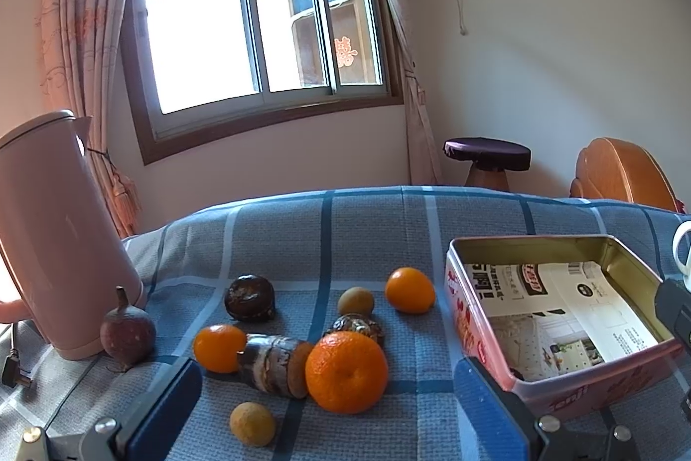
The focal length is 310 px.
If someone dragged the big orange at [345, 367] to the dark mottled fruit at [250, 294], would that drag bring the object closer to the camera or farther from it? Farther
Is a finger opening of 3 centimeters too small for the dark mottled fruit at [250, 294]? Yes
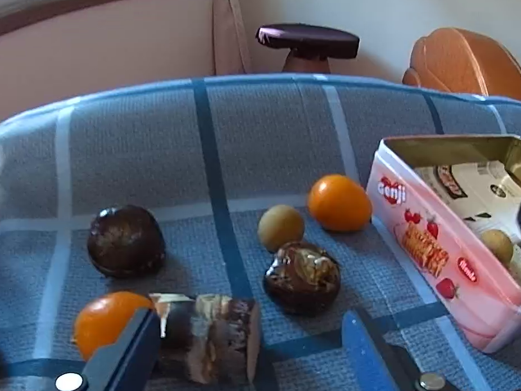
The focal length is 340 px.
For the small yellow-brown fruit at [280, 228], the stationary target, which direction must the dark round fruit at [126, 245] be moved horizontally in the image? Right
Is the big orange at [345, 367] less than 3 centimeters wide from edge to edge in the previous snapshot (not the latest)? No
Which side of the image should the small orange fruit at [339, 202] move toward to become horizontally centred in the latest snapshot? Left
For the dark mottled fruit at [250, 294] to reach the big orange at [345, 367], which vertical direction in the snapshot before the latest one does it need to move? Down
